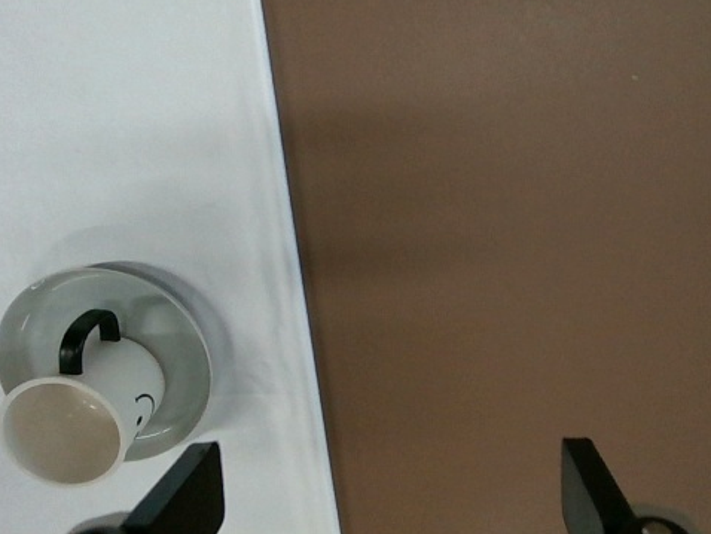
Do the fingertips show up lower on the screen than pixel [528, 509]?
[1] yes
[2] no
[2]
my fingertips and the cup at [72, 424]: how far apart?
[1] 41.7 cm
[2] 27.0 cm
[1]
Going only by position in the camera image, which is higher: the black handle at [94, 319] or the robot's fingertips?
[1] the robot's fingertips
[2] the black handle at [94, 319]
[2]
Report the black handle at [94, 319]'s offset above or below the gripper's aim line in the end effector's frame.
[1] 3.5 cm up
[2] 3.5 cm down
[2]
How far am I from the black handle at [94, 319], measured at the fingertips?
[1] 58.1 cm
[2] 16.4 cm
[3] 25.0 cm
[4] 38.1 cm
[4]
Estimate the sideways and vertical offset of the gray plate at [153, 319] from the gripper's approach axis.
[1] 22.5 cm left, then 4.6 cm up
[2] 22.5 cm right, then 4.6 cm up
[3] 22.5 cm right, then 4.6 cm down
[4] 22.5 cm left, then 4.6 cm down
[4]
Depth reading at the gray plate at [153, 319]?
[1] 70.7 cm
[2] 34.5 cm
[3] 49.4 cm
[3]
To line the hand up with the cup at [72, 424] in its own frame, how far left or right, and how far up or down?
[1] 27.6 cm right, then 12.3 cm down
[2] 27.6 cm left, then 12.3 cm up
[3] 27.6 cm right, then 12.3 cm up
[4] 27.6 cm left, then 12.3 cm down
[4]
